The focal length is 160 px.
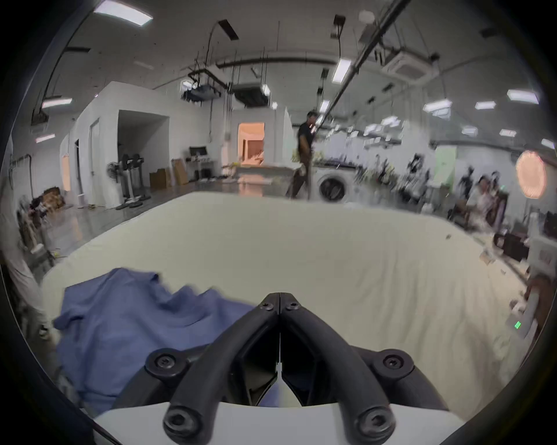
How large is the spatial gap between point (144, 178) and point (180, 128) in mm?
2173

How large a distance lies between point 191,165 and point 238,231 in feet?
19.483

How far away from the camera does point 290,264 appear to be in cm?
40.4

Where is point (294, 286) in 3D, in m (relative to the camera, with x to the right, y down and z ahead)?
(0.033, 0.135, 0.332)

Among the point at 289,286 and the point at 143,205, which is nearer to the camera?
the point at 289,286

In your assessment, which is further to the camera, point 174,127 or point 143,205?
point 174,127

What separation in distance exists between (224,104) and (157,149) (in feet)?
10.247

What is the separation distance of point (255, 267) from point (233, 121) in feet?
24.155

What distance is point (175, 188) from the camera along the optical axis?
421.8 centimetres

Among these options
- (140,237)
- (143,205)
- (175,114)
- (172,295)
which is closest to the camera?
(172,295)

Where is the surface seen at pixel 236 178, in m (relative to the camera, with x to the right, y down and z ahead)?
(-0.580, -0.619, 2.157)

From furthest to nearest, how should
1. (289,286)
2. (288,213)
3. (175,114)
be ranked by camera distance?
(175,114) → (288,213) → (289,286)

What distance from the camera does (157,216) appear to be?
646 mm

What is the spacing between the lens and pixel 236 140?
20.722ft

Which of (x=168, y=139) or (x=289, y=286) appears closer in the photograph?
(x=289, y=286)

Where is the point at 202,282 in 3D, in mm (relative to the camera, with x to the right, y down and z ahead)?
(-167, 130, 323)

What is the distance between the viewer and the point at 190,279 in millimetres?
324

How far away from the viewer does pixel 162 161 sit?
419.4cm

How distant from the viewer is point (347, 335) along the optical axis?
0.711 feet

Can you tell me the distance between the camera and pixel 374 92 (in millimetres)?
5689

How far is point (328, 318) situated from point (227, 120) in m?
7.350

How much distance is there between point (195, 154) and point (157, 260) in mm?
5754

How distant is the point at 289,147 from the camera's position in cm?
722.2
